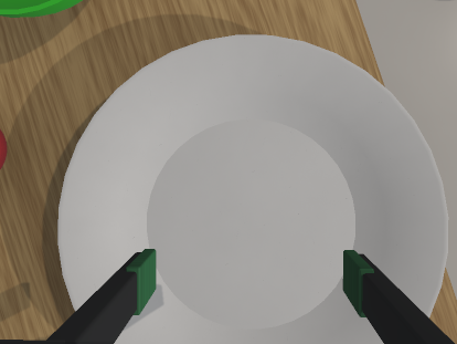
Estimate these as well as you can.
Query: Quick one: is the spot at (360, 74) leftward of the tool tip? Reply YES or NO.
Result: NO
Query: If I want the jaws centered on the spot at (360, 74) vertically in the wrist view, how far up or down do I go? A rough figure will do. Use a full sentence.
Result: The end-effector-frame vertical offset from the gripper line to the spot at (360, 74) comes out to 10 cm up.
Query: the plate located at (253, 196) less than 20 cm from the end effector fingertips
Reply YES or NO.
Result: YES
